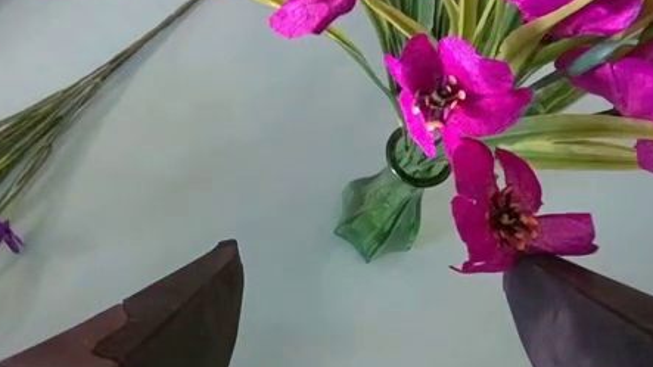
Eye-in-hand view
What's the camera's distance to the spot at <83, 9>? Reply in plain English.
Along the camera's viewing axis, the spot at <83, 9> is 398 mm out.

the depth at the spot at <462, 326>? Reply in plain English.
The distance from the camera to the spot at <462, 326> comes out to 343 mm.

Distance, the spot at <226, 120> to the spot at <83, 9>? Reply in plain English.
The straight-line distance between the spot at <226, 120> and the spot at <83, 9> is 158 mm.

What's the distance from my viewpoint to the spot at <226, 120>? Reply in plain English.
The depth of the spot at <226, 120> is 378 mm.

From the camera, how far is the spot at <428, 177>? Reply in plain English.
The spot at <428, 177> appears at a camera distance of 237 mm.

